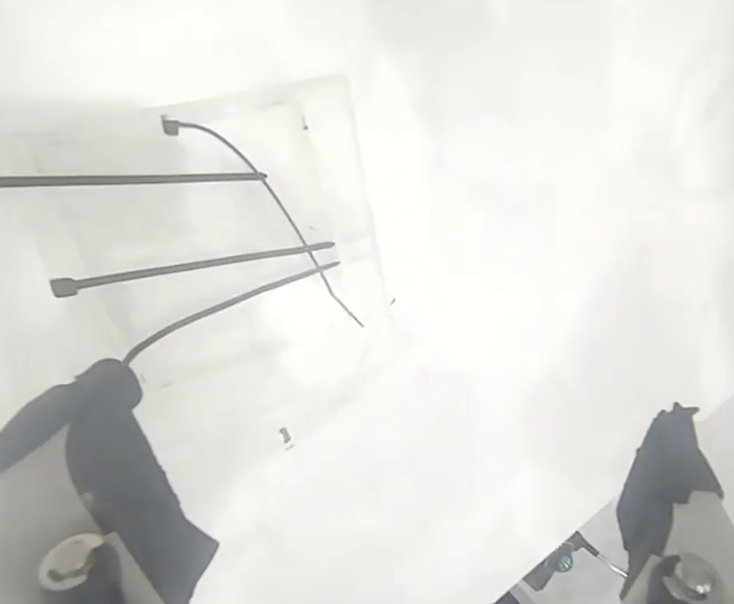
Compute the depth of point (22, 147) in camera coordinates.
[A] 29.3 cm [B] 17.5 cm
B
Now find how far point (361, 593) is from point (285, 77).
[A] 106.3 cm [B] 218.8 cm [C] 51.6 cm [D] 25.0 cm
D
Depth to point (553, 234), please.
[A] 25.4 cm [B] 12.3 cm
A
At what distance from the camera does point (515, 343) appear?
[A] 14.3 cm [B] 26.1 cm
B
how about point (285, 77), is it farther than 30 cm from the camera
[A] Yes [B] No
B
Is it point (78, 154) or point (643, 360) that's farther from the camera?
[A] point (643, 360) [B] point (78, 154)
A
